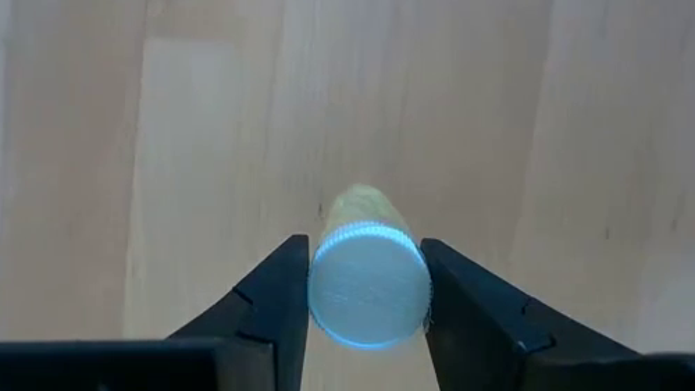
relative depth the spot at pixel column 123, row 263 wrt the spot at pixel column 282, row 294: 9cm
the spot at pixel column 21, row 312 depth from viewpoint: 16cm
Euclidean the spot at pixel column 478, row 338–the spot at pixel column 21, row 312: 17cm
the spot at pixel column 39, row 78 depth (from camera): 15cm
estimated 3D distance, the spot at pixel column 39, row 78 to the spot at pixel column 460, row 28: 15cm
the bottle at column 366, row 288 camera depth: 9cm
3D dist the spot at pixel column 77, row 156 to the bottle at column 366, row 288: 12cm
farther of the spot at pixel column 478, row 338 and the spot at pixel column 77, row 156: the spot at pixel column 77, row 156
